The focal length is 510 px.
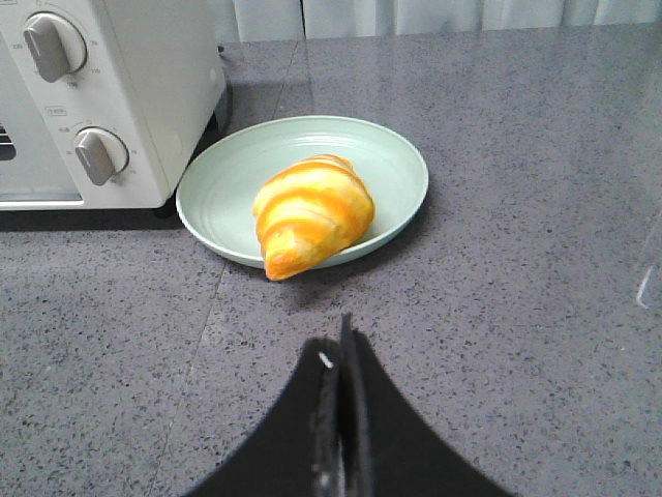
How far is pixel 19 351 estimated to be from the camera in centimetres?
32.3

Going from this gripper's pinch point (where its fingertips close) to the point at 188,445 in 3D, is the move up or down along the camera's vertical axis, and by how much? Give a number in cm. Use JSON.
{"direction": "down", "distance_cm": 7.7}

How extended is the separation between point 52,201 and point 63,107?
0.269ft

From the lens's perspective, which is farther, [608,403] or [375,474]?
[608,403]

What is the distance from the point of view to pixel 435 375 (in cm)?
29.0

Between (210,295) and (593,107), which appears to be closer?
(210,295)

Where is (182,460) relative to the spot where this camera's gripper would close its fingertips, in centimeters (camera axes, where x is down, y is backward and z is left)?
(8.2, -14.6, 7.7)

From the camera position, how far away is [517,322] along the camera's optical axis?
12.35 inches

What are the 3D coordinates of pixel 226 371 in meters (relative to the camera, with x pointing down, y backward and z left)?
(0.079, -0.302, 0.060)

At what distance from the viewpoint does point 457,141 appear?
0.48 m

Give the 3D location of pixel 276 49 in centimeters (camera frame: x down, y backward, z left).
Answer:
(-24.9, -68.0, 6.8)

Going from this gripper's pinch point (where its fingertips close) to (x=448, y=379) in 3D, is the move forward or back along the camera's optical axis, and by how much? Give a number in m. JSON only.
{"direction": "forward", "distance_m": 0.171}

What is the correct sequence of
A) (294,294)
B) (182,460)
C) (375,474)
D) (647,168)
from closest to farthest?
(375,474) < (182,460) < (294,294) < (647,168)

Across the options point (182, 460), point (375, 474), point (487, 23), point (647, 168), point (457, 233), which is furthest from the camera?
point (487, 23)

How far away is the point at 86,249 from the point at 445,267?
27.1 centimetres

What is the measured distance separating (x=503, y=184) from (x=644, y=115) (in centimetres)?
18.5

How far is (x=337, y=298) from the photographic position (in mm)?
339

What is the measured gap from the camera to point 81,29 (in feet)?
0.98

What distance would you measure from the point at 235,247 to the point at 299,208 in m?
0.09

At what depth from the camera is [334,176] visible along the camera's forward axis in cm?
32.8

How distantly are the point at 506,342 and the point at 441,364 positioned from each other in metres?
0.04

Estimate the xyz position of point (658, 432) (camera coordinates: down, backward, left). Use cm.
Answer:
(9.8, -25.6, -16.5)

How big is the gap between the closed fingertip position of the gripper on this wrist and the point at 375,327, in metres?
0.20

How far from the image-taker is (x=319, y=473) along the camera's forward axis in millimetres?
65

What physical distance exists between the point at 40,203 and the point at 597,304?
1.276ft

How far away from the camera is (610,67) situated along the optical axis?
0.57 metres
